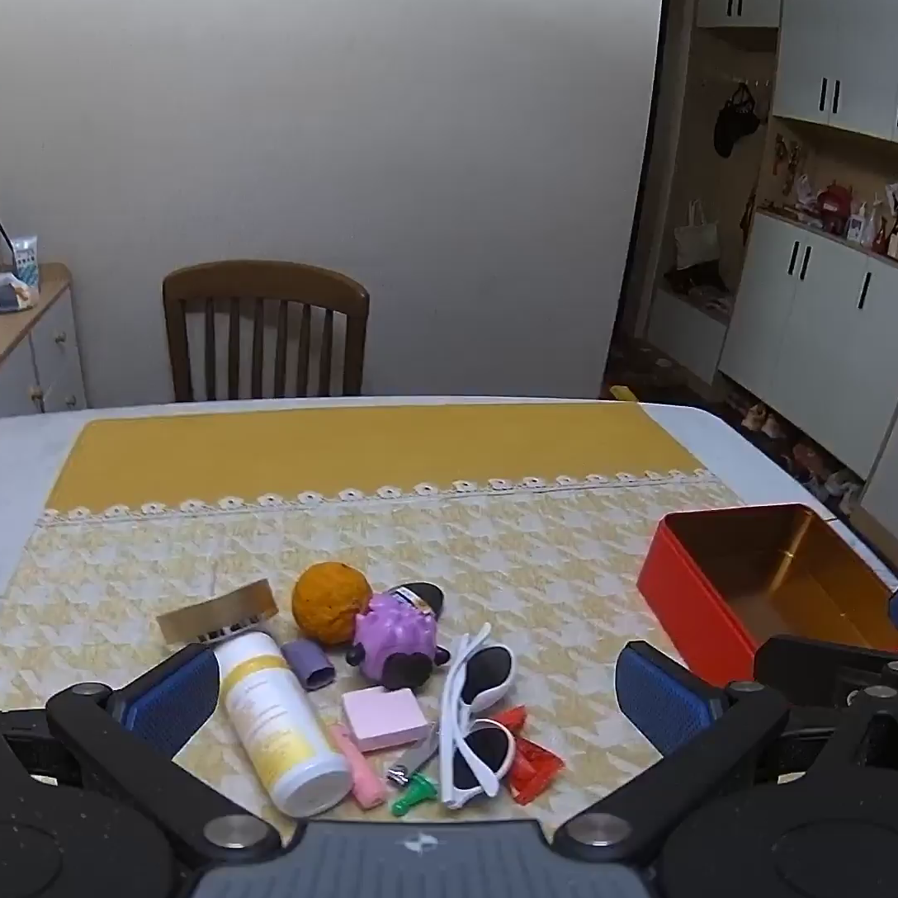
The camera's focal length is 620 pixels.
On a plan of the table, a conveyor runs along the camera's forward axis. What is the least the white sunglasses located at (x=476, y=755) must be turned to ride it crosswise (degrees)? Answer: 86
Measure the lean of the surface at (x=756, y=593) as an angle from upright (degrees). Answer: 87
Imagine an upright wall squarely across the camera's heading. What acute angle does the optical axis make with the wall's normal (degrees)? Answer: 30
